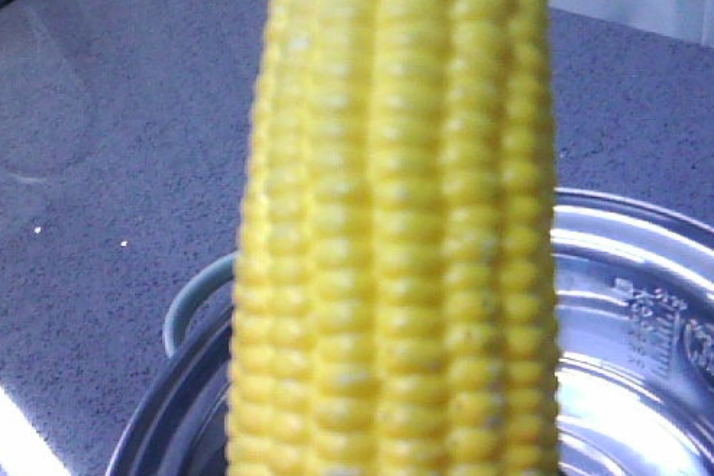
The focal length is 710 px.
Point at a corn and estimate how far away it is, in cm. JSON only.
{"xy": [393, 475], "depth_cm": 8.1}
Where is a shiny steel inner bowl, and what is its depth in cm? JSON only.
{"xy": [701, 369], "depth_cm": 25.7}
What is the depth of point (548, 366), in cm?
9.0
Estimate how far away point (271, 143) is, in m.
0.089
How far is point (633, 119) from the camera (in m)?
0.487
